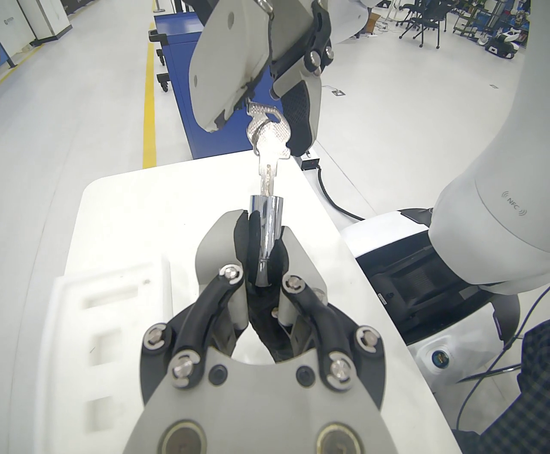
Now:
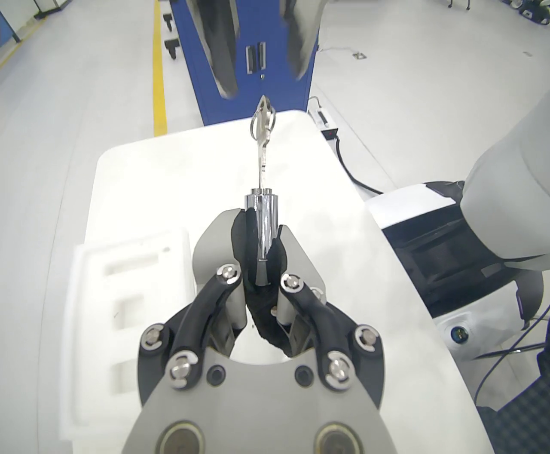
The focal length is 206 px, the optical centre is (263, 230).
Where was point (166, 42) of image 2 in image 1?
[158, 75]
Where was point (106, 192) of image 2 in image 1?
[90, 223]
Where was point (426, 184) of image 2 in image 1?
[401, 211]
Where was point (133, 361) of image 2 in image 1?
[108, 398]
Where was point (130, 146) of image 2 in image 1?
[117, 178]
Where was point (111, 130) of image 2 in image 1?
[100, 157]
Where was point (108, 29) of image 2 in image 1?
[102, 60]
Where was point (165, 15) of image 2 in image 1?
[157, 50]
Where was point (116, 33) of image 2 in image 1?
[110, 65]
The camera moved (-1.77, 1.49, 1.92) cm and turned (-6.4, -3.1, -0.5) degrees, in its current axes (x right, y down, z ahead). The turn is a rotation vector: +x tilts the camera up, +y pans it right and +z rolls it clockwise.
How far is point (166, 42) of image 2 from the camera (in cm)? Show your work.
Match in image 1: (158, 75)
Lens distortion: too large to triangulate
Depth by eye ≈ 188.7 cm
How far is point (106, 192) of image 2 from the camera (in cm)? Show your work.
Match in image 1: (90, 223)
Lens distortion: too large to triangulate
Depth by eye ≈ 47.6 cm
